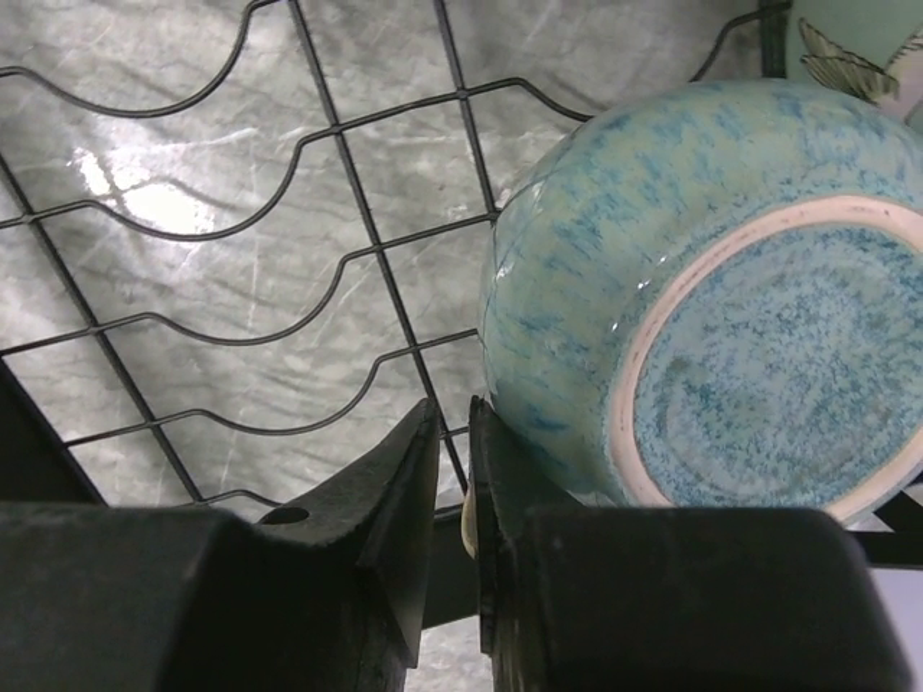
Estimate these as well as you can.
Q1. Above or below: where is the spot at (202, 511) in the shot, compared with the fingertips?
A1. Below

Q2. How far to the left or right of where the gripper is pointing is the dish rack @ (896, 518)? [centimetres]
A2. Right 12.6 centimetres

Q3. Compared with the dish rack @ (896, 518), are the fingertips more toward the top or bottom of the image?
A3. Top

